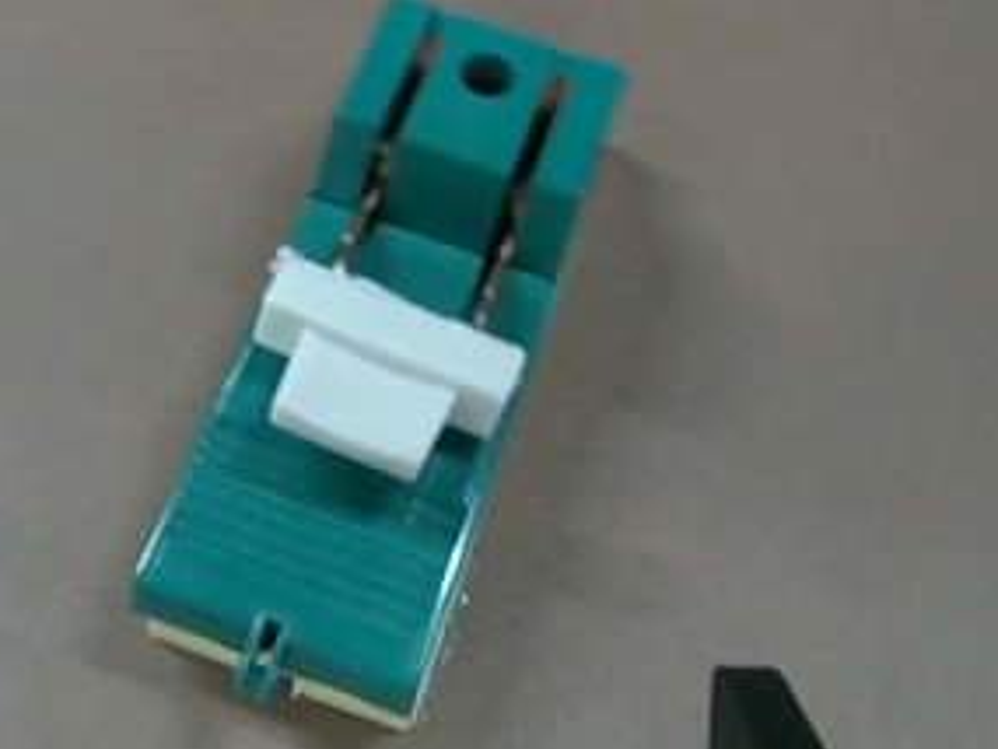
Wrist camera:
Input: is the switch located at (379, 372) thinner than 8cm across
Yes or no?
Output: yes
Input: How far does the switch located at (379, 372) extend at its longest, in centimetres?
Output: 10.9
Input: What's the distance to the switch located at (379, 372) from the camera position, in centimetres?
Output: 19.0
